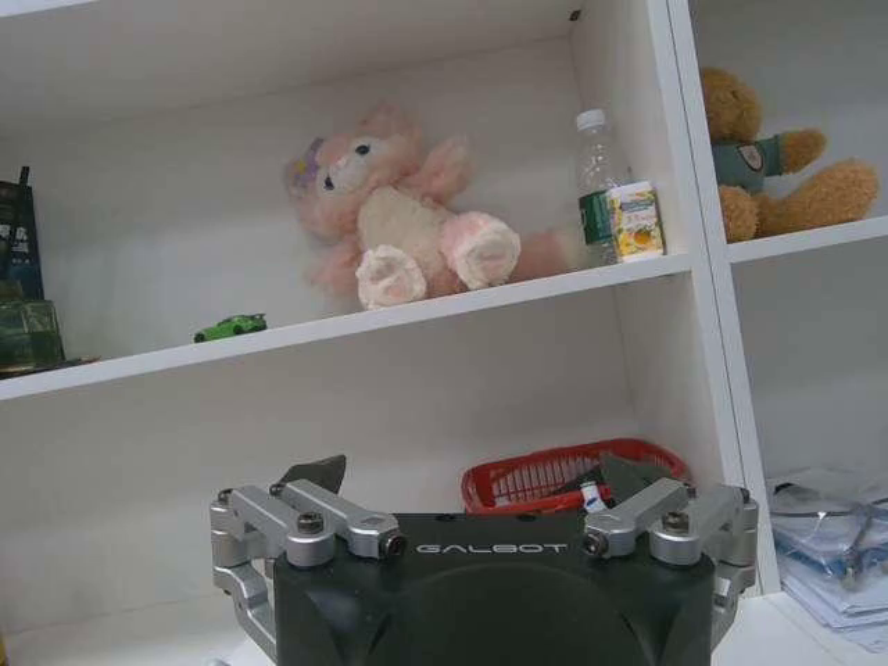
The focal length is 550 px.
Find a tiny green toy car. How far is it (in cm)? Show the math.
Location: (239, 322)
Edges: (196, 333), (264, 319)
Span in pixels = √((264 - 196)² + (333 - 319)²) = 69 px
Real span ≈ 7.8 cm
Distance = focal length · real span / span in pixels = 550 · 7.8 / 69 = 62.2 cm
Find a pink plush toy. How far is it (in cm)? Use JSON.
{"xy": [365, 190], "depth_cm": 64.1}
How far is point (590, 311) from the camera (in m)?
0.754
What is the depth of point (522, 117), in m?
0.739
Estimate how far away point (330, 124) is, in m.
0.737
